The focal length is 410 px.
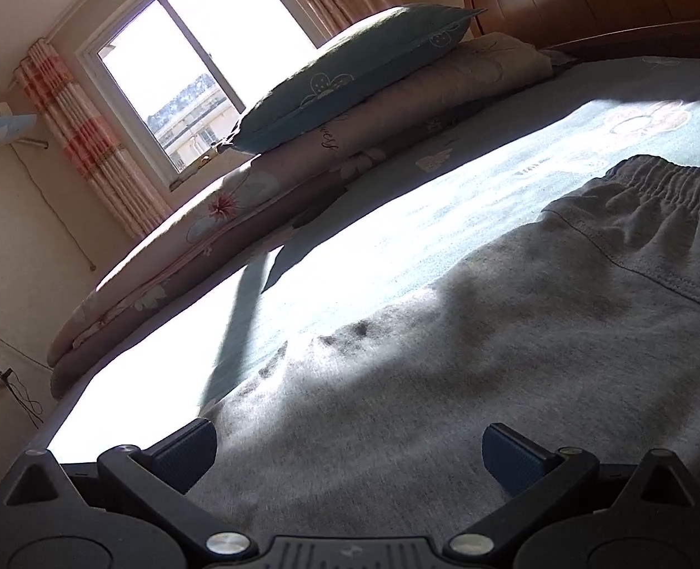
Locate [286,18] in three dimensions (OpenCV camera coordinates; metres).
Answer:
(-0.403, -1.735, 2.255)

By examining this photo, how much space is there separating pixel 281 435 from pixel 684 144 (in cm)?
40.5

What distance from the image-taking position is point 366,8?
6.592 ft

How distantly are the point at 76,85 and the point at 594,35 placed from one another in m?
2.938

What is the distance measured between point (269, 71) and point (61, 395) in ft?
7.234

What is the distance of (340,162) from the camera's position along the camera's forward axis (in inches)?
38.84

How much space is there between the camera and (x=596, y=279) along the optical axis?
0.617 feet

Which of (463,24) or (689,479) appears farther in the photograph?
(463,24)

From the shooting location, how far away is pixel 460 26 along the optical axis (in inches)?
32.05

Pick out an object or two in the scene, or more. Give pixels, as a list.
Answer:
- elastic waistband [699, 191]

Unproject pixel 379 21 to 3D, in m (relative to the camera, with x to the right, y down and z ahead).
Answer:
(0.072, -0.655, 0.875)

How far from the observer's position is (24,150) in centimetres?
215.0

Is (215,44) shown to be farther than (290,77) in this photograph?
Yes

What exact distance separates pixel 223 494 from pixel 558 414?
0.208m

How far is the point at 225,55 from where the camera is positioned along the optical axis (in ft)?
7.701

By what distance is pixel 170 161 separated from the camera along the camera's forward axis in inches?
102.65

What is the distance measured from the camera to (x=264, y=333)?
0.464 m

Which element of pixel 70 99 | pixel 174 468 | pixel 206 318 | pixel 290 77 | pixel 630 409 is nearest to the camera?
pixel 174 468
